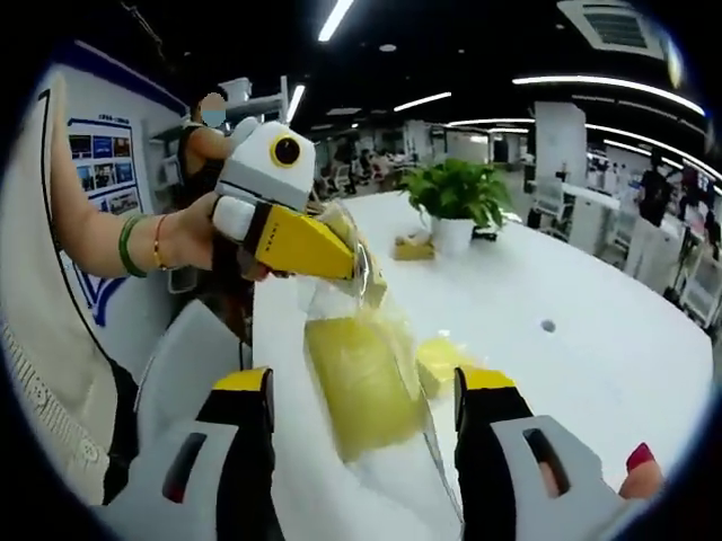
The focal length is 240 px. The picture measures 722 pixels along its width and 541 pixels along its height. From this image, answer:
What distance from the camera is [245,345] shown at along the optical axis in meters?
0.46

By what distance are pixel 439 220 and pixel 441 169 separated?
166 millimetres

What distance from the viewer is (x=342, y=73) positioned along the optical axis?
127.42 inches

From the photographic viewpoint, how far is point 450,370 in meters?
0.33

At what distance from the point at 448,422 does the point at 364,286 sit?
32.1cm

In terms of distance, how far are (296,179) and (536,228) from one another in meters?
3.77

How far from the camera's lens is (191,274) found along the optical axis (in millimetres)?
1587

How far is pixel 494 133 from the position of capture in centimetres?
433.3

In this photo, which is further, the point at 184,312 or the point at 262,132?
the point at 184,312

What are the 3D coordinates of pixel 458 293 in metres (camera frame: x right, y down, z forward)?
(0.244, 0.069, 0.572)

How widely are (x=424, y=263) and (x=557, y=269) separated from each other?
1.548 ft

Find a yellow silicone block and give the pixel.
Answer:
(361, 389)

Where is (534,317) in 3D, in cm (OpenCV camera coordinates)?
(39.8, 11.8, 44.2)

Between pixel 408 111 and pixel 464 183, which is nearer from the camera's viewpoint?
pixel 464 183

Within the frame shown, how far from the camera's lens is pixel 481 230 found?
2.985 feet

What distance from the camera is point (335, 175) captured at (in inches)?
223.45

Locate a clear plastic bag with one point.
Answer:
(367, 338)

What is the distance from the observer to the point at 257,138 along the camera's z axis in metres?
0.16

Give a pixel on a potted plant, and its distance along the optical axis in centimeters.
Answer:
(457,203), 66.5 centimeters

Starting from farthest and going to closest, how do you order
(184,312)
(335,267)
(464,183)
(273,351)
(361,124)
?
(361,124), (464,183), (273,351), (184,312), (335,267)
